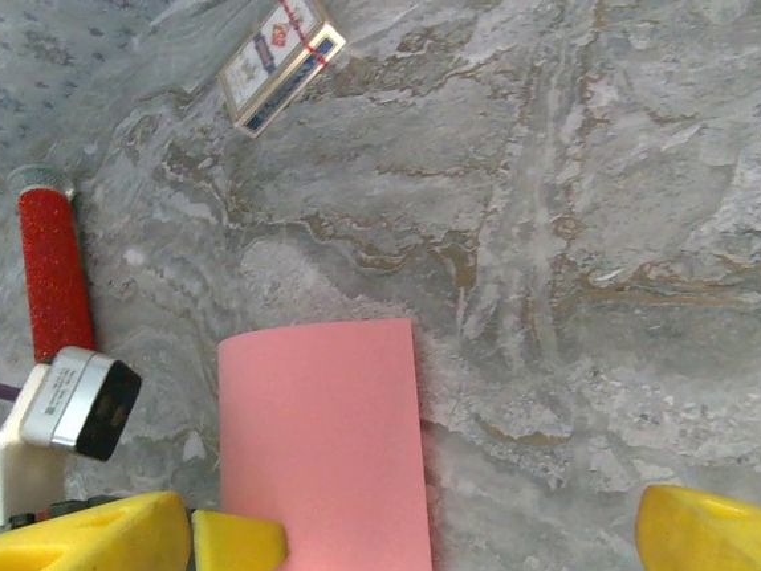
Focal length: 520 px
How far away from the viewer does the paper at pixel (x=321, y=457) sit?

0.228 metres

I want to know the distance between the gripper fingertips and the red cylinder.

0.401 metres

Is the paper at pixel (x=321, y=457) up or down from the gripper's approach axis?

down

